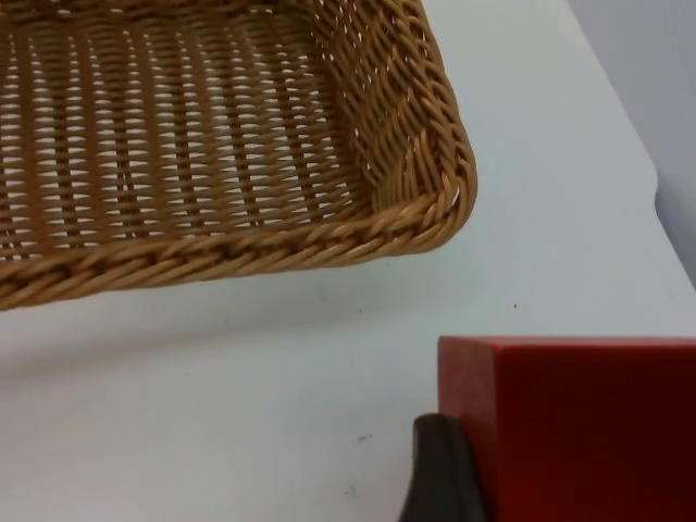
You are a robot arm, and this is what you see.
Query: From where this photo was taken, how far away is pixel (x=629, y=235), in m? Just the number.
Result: 0.625
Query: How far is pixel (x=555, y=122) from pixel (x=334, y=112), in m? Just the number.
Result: 0.252
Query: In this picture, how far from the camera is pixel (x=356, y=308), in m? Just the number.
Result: 0.509
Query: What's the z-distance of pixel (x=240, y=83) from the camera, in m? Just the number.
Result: 0.522
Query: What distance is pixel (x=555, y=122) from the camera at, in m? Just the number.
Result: 0.660
